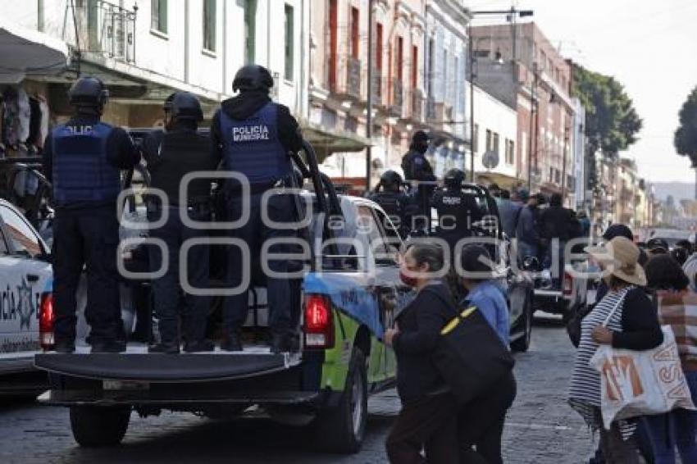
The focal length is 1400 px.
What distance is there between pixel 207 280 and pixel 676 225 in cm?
6227

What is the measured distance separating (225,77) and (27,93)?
911cm

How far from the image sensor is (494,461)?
7.67 m

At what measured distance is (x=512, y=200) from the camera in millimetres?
22297

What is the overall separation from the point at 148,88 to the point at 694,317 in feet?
47.2

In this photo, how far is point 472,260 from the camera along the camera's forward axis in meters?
7.49

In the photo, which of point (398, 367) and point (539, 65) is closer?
point (398, 367)

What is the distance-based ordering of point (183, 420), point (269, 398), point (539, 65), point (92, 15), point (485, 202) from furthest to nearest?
point (539, 65) → point (92, 15) → point (485, 202) → point (183, 420) → point (269, 398)

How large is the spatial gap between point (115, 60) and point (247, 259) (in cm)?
1121

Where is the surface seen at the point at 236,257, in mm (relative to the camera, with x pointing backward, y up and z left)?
(-9336, -172, 746)

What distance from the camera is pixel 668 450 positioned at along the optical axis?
8.15 m

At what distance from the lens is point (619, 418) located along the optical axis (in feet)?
25.6

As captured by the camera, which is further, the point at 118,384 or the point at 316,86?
the point at 316,86

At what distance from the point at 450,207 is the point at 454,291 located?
12.5 feet

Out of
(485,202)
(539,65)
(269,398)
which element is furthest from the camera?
(539,65)

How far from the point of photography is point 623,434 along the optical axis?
7.87 metres

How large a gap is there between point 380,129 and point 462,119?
13589 mm

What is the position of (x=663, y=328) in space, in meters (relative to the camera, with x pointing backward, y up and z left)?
(-8.09, -0.56, -1.82)

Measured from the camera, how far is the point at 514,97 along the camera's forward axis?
224ft

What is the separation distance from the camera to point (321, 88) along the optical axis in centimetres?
3491

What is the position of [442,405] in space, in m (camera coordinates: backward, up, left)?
(-7.21, -0.89, -0.48)

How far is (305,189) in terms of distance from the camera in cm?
1052

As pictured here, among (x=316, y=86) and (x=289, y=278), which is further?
(x=316, y=86)
